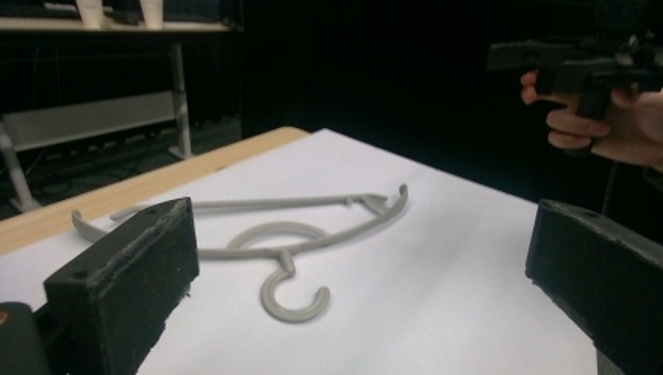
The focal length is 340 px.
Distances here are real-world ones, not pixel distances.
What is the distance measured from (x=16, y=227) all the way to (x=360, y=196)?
41.7 centimetres

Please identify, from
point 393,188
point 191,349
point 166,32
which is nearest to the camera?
point 191,349

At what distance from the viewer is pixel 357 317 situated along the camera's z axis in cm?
30.8

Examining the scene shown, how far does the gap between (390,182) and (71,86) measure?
2298 millimetres

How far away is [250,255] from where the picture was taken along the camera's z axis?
358 millimetres

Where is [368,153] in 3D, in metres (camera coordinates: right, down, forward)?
(0.070, -0.061, 0.624)

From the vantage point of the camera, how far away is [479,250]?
41.5 cm

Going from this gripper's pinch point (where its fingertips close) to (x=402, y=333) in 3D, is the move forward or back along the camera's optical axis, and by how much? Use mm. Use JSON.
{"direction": "forward", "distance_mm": 188}

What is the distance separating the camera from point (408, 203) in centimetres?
48.9

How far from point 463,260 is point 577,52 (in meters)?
0.237

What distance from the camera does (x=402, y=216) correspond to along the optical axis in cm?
46.1

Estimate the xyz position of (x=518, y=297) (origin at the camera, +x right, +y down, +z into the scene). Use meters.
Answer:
(0.199, 0.117, 0.355)

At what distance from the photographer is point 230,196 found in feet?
1.493

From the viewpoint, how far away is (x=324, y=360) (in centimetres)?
27.0

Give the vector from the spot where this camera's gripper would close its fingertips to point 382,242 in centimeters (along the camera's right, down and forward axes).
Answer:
(5.2, 6.1, 29.3)

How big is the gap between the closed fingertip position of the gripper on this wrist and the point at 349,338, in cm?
21.6

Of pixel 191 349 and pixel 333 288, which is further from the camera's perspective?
pixel 333 288

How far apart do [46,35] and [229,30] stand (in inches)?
34.99

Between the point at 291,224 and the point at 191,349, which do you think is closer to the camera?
the point at 191,349

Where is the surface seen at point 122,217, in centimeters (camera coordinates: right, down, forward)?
(-24.4, 3.7, 39.7)

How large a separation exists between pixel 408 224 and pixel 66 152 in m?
2.544

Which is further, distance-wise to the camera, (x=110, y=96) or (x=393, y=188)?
(x=110, y=96)

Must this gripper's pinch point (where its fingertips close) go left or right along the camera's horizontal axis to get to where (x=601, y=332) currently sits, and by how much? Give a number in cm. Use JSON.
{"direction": "right", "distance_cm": 4.6}

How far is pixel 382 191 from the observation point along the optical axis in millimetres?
512

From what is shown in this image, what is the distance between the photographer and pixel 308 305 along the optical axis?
31.6 cm

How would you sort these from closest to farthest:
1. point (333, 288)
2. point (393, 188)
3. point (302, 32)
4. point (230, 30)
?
1. point (333, 288)
2. point (393, 188)
3. point (302, 32)
4. point (230, 30)

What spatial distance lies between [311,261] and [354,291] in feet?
0.188
